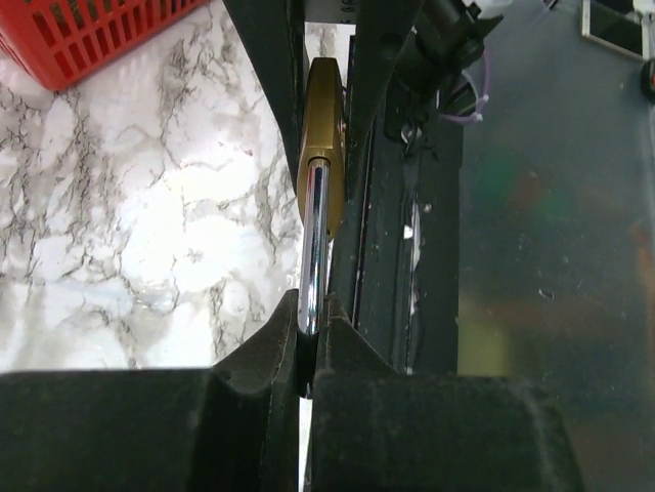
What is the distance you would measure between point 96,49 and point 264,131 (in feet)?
0.577

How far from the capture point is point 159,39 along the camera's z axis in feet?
1.448

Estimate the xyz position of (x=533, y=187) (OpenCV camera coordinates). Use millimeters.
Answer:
(287, -90, 563)

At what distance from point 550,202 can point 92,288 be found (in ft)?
1.888

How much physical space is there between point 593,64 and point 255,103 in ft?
1.970

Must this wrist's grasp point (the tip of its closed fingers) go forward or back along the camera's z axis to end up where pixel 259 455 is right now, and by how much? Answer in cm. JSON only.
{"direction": "back", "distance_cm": 9.0}

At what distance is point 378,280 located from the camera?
1.485ft

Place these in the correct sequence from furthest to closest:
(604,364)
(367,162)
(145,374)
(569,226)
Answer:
(569,226), (604,364), (367,162), (145,374)

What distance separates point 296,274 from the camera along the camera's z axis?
1.390 feet

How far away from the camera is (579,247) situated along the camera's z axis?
56.3 centimetres

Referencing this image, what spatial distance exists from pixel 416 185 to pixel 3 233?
42.8cm

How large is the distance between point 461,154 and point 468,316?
216 mm

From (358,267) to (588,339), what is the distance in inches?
13.24

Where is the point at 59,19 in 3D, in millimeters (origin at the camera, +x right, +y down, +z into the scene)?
(-217, -185, 319)

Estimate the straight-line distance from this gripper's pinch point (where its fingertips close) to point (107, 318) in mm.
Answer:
287

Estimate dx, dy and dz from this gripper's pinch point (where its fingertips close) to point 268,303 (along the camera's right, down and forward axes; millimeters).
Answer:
(-56, 35, 257)

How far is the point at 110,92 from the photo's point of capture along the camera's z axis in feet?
1.343

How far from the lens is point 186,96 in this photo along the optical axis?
435 millimetres

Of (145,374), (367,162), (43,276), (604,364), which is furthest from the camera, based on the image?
(604,364)

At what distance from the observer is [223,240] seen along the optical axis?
40.8cm

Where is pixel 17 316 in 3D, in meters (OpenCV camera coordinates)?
(-0.265, 0.055, 0.336)

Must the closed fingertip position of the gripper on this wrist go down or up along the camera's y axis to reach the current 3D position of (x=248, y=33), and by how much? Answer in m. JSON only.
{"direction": "up", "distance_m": 0.088}

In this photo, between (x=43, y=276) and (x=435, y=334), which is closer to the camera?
(x=43, y=276)

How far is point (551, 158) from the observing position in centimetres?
58.9

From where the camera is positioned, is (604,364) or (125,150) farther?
(604,364)

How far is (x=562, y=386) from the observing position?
493mm

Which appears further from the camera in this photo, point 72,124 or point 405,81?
point 405,81
